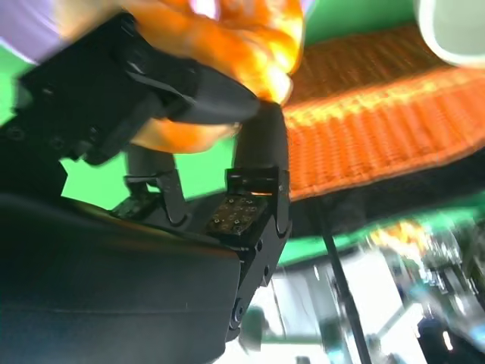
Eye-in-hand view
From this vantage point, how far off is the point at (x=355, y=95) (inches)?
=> I'd say 8.0 in.
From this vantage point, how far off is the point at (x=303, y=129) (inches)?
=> I'd say 14.6 in.
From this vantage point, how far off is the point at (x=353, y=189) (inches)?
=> I'd say 33.4 in.
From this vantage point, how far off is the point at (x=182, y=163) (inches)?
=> I'd say 15.5 in.
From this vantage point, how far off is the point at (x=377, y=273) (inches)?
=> I'd say 73.6 in.
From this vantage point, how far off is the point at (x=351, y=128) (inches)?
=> I'd say 14.8 in.
